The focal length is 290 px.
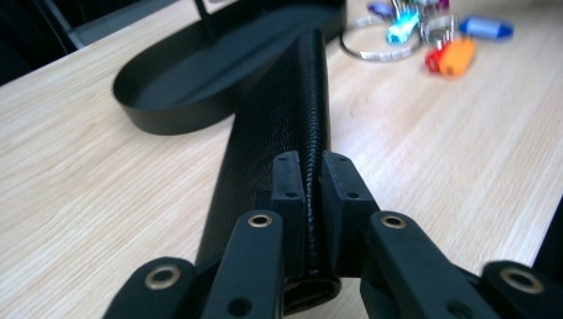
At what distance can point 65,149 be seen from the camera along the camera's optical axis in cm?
28.2

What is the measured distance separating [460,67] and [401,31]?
0.262 feet

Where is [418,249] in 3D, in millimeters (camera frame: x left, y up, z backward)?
(-30, -19, -61)

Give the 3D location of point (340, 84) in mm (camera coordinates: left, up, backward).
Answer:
(-57, 70, -270)

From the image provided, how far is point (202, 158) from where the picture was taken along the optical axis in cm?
23.7

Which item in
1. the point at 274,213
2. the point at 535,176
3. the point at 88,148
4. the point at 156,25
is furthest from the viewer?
the point at 156,25

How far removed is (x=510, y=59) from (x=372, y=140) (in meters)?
0.155

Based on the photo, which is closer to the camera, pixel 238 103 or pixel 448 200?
pixel 448 200

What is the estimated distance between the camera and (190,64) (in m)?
0.351

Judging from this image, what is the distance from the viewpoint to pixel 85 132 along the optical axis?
0.296 m

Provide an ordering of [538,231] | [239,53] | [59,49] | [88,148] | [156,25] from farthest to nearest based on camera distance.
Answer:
[59,49] > [156,25] > [239,53] > [88,148] > [538,231]

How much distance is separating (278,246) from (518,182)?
0.183 meters

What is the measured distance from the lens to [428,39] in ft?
0.946

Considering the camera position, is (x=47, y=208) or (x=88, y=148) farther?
(x=88, y=148)

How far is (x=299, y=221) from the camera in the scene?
7.9cm

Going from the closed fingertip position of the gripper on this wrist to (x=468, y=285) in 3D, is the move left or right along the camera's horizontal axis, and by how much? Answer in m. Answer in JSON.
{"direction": "right", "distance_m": 0.023}

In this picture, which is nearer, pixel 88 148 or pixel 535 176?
pixel 535 176

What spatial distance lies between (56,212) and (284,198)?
236mm

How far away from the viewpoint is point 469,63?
25.6 cm

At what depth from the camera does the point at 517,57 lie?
9.81 inches

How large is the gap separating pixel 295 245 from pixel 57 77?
18.52 inches

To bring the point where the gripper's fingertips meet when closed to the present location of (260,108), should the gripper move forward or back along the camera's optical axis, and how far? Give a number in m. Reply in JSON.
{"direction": "forward", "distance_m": 0.093}

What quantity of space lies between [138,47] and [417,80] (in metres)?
0.383

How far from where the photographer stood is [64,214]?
223 mm

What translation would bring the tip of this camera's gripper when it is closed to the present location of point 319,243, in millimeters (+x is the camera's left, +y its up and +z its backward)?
(-2, -20, 23)

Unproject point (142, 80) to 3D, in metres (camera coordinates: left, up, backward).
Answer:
(0.158, 0.090, -0.329)

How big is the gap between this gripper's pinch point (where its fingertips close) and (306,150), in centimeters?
2.2
